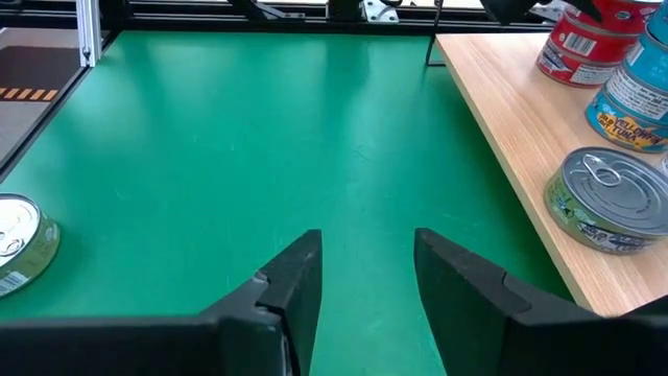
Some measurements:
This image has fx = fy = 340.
<question>How should the gripper move sideways to line up with the tin seen at [606, 189]: to the left or to the right?</question>
<answer>right</answer>
<question>I need the silver lid seen at [19, 213] at the tin seen at [606, 189]. Do I move it left or right in the picture?</question>
<answer>right</answer>
<question>Say the robot moves its gripper 20 centimetres forward in the direction it's pointing. Would the fingertips end up short of where they'd be level with the tin seen at [606, 189]?</question>
<answer>No</answer>
